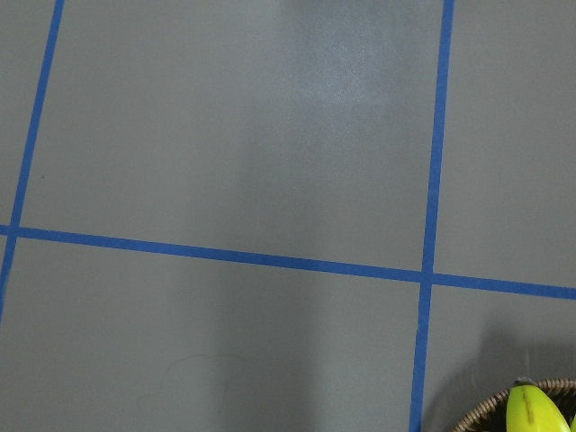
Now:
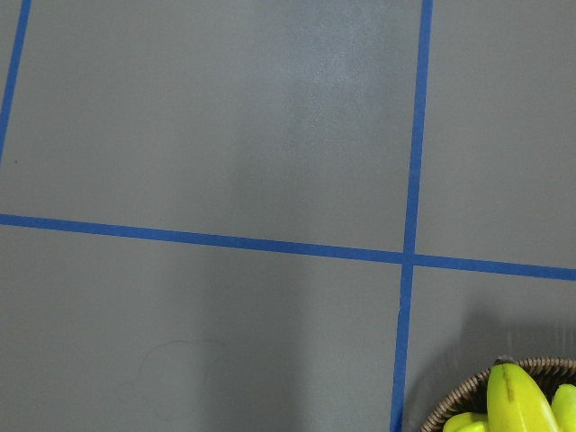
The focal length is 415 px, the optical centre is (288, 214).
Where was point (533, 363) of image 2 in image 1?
[551, 384]
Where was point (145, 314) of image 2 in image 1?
[166, 328]
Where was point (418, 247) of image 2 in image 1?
[436, 266]
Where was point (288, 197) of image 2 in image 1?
[308, 215]
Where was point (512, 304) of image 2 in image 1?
[530, 325]
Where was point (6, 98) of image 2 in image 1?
[34, 115]
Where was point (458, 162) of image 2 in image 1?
[476, 182]
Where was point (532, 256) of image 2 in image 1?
[550, 276]
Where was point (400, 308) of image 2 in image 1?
[419, 326]
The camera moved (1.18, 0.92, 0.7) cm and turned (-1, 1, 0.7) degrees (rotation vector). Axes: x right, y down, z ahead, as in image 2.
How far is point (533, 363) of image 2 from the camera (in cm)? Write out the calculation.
Same point in image 1: (551, 384)
Lens distortion: small
Without the rotation = (551, 384) rotated by (1, -1, -0.7) degrees = (541, 371)
Disparity in x = 541 − 533 = 8 px, too small to triangulate
Estimated depth ≈ 31.1 cm
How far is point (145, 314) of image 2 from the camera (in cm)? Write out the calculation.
Same point in image 1: (166, 328)
Lens distortion: small
Without the rotation = (166, 328) rotated by (1, -1, -0.7) degrees = (160, 322)
Disparity in x = 160 − 145 = 15 px
Pixels from centre = 160 − 288 = -128 px
Depth = (focal length × move right − pixels from centre × move ahead) ÷ disparity = (415 × 1.18 − (-128) × 0.7) ÷ 15 = (489.7 − (-89.6)) ÷ 15 = 579.3 ÷ 15 = 38.6 cm
